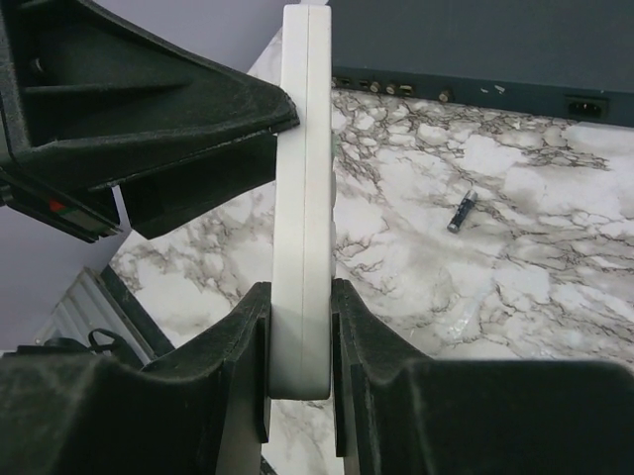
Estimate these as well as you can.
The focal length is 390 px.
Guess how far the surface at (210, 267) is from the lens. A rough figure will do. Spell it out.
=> Five hundred three millimetres.
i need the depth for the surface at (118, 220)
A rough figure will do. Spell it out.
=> One hundred sixty-two millimetres.
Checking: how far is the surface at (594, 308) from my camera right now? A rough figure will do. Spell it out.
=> Two hundred eighty-three millimetres.
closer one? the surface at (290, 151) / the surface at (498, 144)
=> The surface at (290, 151).
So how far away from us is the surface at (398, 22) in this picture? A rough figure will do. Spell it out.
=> Four hundred fifty-five millimetres.
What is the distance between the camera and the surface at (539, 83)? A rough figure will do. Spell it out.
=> Three hundred thirty-two millimetres.
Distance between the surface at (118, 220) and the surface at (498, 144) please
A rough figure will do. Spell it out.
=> Three hundred forty-six millimetres.
